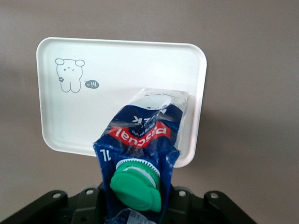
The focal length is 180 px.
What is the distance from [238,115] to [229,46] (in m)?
0.117

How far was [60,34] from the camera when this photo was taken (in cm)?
33.1

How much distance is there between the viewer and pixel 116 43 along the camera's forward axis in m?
0.318

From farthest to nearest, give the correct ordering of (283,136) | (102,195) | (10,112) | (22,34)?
(10,112) > (22,34) > (283,136) > (102,195)

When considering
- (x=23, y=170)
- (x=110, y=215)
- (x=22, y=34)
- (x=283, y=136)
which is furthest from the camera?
(x=23, y=170)

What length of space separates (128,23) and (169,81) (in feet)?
0.398

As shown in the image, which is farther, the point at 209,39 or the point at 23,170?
the point at 23,170

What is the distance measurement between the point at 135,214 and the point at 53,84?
12.68 inches

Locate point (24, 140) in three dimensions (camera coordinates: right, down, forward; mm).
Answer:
(-276, 60, 393)

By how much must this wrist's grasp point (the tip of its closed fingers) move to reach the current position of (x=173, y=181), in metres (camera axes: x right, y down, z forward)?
(0.056, 0.077, 0.196)

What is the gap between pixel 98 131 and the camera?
0.362 m

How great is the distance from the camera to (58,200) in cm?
10.3

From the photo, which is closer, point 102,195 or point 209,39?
point 102,195

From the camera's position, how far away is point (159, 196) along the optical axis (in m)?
0.109

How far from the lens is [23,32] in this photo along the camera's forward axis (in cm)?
34.1

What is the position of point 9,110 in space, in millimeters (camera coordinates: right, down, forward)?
(-301, -4, 383)

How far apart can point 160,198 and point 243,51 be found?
10.99 inches

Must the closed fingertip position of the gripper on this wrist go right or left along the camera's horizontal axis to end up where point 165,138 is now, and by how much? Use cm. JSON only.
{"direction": "right", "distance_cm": 2.1}

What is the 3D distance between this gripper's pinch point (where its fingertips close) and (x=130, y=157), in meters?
0.056

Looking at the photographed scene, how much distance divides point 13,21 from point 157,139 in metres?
0.391

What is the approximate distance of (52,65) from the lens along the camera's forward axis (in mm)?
346

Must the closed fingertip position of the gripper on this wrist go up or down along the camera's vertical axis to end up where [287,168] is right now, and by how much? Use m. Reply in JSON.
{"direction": "down", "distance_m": 0.041}

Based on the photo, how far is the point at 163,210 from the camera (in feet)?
0.304

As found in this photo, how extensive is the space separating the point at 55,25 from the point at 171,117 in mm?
307

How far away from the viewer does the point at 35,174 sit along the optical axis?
40.9 centimetres

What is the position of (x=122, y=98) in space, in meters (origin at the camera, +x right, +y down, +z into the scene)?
(-0.053, -0.025, 0.340)

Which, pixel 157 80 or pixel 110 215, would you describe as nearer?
pixel 110 215
